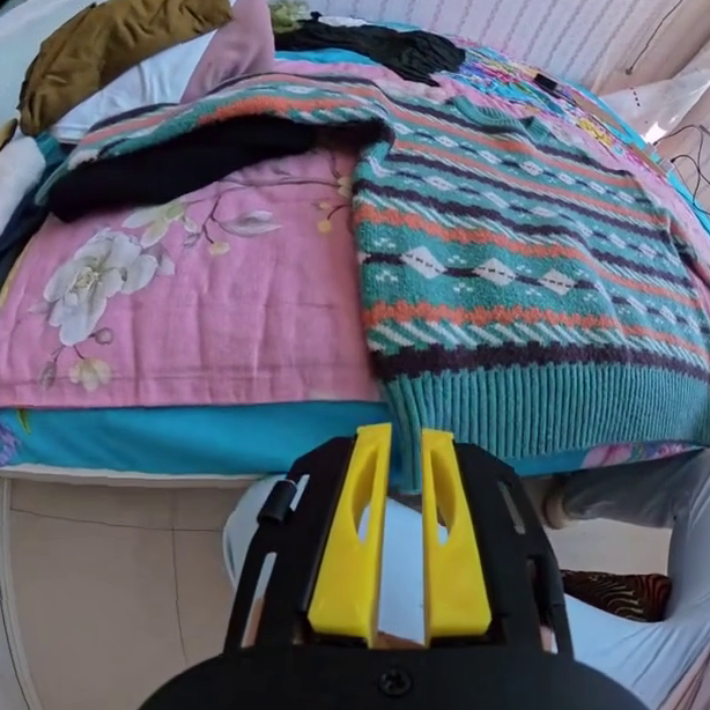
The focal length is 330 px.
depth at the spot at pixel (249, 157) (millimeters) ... 383
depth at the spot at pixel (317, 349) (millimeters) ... 300
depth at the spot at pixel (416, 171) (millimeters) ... 414
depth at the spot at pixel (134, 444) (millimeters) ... 281
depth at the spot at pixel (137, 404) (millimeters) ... 271
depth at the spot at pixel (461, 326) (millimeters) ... 309
